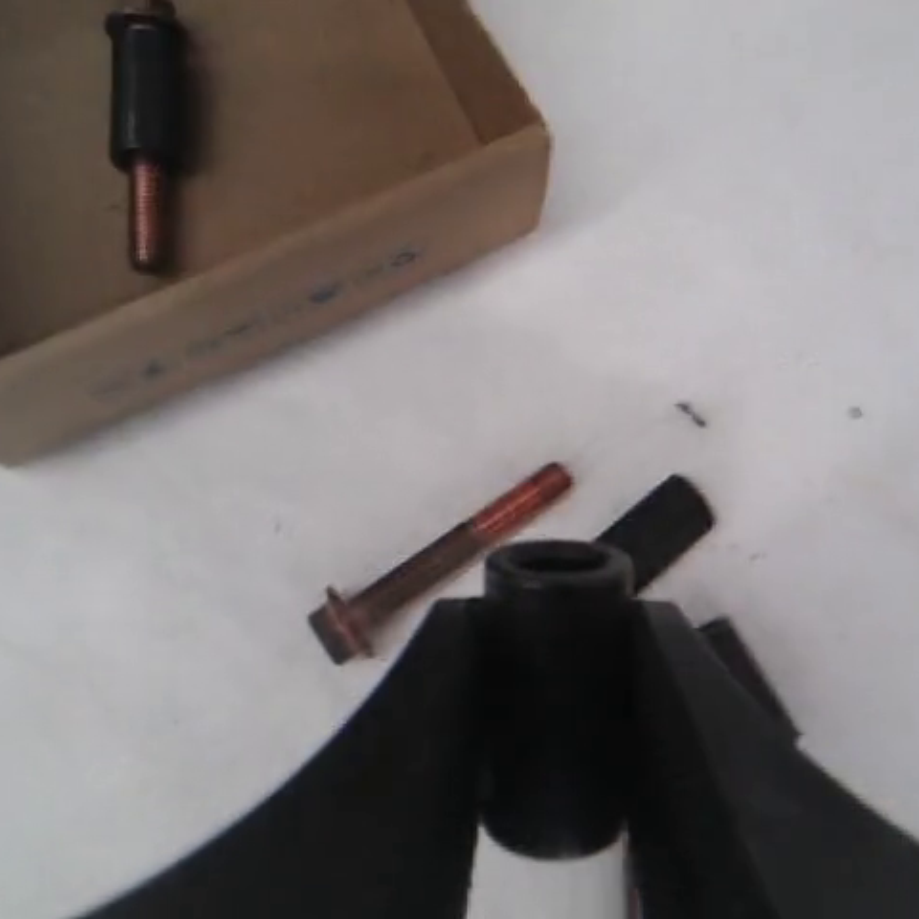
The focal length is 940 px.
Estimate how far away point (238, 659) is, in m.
0.24
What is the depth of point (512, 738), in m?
0.11
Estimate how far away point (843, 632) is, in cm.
26.1
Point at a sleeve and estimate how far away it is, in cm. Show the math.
Position in the image: (556, 766)
Opposite edges: (552, 540), (552, 858)
Span in pixels = 858 - 540 = 318 px
Physical span ~ 3.6 cm
Depth = focal length * physical span / span in pixels = 940 * 3.6 / 318 = 10.6 cm
